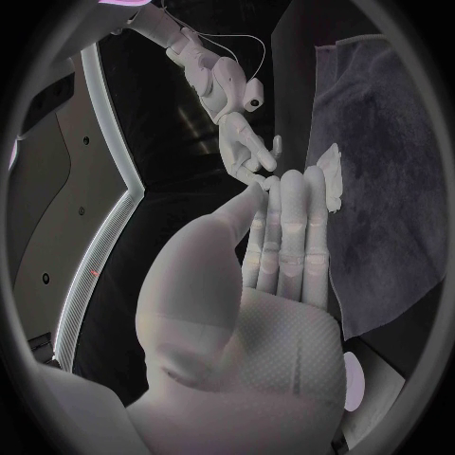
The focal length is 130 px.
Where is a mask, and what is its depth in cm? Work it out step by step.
Location: (330, 175)
Opposite edges: (328, 149), (332, 212)
Apparent span = √((332 − 328)² + (212 − 149)²) = 63 px
Physical span ≈ 9.4 cm
Distance from the camera = focal length × physical span ÷ apparent span = 130 × 9.4 ÷ 63 = 19.4 cm
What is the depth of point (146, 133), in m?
1.001
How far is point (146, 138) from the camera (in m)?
1.039
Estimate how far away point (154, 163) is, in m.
1.206
